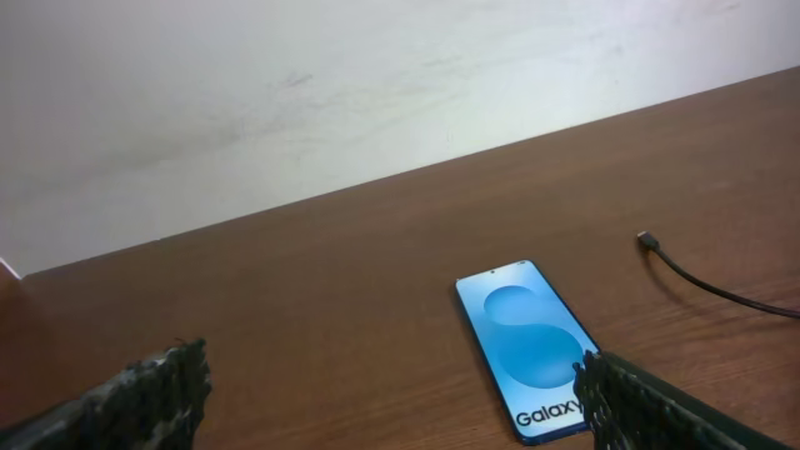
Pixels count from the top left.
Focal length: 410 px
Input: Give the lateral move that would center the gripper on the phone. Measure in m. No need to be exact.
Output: Right 0.10 metres.
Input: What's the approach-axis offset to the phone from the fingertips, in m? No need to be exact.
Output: Roughly 0.16 metres.
